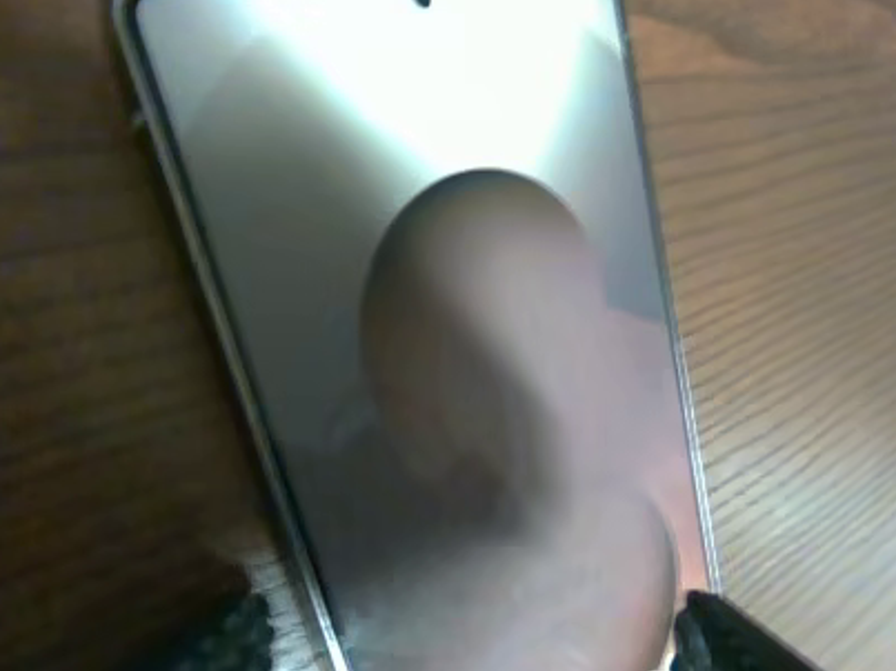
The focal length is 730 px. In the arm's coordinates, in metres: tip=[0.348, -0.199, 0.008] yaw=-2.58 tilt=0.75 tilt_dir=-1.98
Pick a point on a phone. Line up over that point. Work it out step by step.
Phone: pixel (392, 118)
Going straight down, the gripper lands at: (412, 606)
Gap right in the image ≈ -0.005 m
Gap up in the image ≈ 0.068 m
Image right, in the arm's axes = (cos(yaw), sin(yaw)) = (cos(-2.58), sin(-2.58)) = (-0.846, -0.533)
Image up, in the arm's axes = (-sin(yaw), cos(yaw)) = (0.533, -0.846)
Move = gap right × image right + gap up × image up = -0.005 × (-0.846, -0.533) + 0.068 × (0.533, -0.846) = (0.040, -0.055) m
Target = tip + move = (0.348, -0.199) + (0.040, -0.055) = (0.388, -0.254) m
Distance to move = √(0.040² + (-0.055)²) = 0.068 m
Lined up already (within 0.02 m)? 0.068 ≥ 0.02, so no
